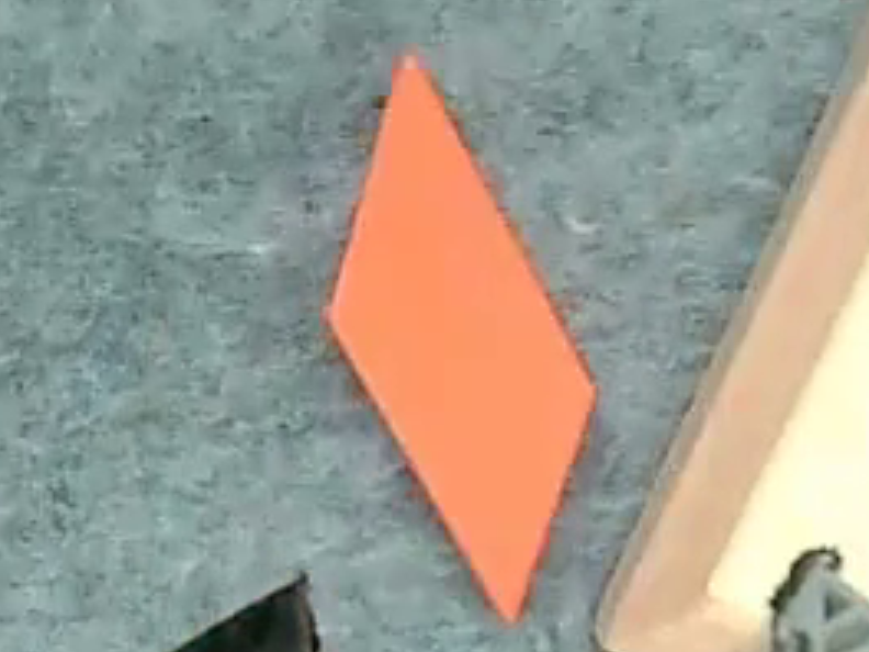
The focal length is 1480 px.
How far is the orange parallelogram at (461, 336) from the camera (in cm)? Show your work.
True size ~ 2.6 cm
Opposite edges: (363, 390), (546, 291)
Size in pixels = sqrt((546 - 363)**2 + (390 - 291)**2) = 208 px
Distance from the camera = focal length * true size / size in pixels = 1480 * 2.6 / 208 = 18.5 cm
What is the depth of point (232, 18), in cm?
18.3
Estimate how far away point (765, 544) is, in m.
0.198
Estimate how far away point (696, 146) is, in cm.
18.5
